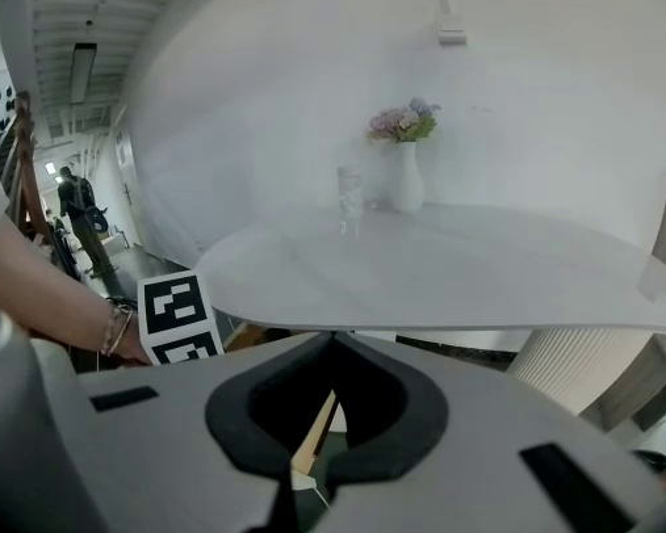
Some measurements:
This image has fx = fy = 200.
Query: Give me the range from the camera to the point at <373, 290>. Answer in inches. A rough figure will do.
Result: 11 inches
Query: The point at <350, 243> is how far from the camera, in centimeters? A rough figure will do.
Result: 42 centimeters
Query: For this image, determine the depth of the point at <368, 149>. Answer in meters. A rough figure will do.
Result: 0.60 meters
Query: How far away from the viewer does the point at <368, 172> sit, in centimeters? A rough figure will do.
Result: 64 centimeters
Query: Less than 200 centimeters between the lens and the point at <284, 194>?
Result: yes
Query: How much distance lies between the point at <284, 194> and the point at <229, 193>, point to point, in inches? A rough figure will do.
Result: 16 inches
